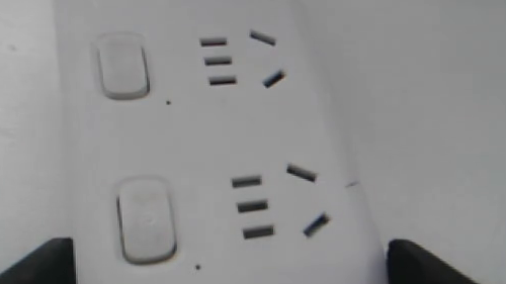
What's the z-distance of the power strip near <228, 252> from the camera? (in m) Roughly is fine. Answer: 0.11 meters
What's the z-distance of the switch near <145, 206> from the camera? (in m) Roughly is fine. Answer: 0.11 meters
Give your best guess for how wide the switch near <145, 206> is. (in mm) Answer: 11 millimeters
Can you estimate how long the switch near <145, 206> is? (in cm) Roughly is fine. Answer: 2 centimeters
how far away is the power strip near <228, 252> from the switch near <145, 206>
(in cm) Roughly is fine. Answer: 2 centimeters
